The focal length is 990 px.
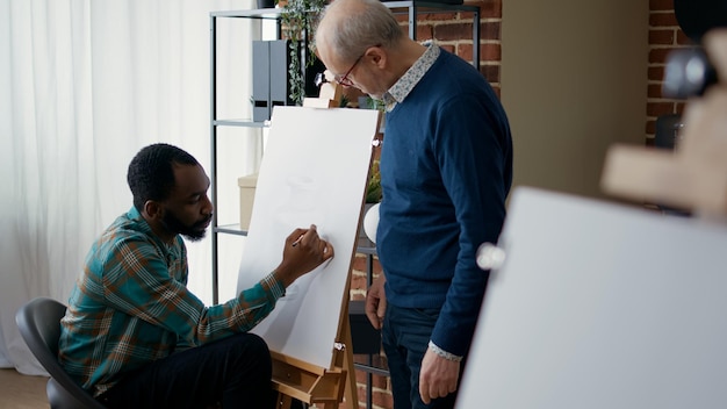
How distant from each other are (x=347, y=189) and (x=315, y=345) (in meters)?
0.41

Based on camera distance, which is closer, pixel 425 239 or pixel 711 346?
pixel 711 346

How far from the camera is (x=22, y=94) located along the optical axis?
14.1 ft

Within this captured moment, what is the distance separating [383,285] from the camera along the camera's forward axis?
2.35 m

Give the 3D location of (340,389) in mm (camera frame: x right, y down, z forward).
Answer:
(-57, 470, 2520)

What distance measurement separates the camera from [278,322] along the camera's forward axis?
2.65m

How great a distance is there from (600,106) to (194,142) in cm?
196

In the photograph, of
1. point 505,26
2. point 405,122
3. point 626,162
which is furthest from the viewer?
point 505,26

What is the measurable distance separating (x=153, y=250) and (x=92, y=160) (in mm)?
2130

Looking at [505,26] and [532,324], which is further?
[505,26]

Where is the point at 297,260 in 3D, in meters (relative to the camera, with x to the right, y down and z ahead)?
(-0.17, 0.14, 2.52)

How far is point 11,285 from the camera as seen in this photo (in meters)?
4.41

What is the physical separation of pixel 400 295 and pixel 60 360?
0.96 metres

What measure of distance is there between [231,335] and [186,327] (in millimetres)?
122

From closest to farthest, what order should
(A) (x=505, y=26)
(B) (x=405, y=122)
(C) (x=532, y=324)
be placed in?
(C) (x=532, y=324), (B) (x=405, y=122), (A) (x=505, y=26)

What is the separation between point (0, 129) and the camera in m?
4.29

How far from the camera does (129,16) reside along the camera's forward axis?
14.7 feet

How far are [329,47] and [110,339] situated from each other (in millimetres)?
951

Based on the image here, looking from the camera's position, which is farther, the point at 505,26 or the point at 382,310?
the point at 505,26

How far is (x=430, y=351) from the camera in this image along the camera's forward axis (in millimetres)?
1915

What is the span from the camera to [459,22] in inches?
125

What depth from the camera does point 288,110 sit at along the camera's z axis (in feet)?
8.92

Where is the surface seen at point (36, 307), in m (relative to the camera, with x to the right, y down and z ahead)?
(-0.85, 0.27, 2.57)
